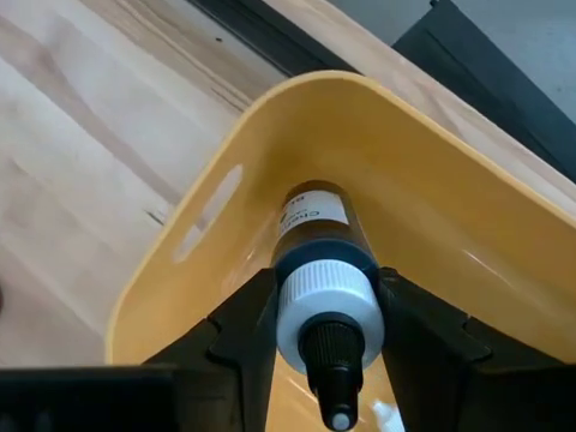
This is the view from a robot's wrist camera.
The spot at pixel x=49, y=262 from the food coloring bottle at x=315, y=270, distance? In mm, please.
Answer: Approximately 207 millimetres
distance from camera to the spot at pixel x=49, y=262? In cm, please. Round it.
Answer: Approximately 23 centimetres
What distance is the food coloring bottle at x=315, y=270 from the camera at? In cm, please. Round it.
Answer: Approximately 9 centimetres
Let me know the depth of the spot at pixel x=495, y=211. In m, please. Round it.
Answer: Approximately 0.15 metres
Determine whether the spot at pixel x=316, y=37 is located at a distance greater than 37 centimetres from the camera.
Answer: No
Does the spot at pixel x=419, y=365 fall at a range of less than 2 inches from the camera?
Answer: No
